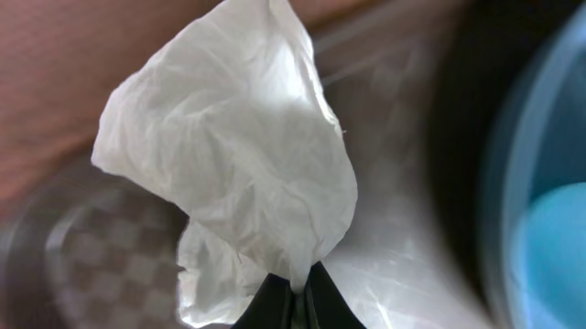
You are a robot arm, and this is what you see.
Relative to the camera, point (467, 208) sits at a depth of 5.0 inches.
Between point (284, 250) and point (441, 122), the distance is 3.3 inches.
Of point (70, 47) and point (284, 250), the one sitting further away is point (70, 47).
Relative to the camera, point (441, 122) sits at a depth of 5.0 inches.
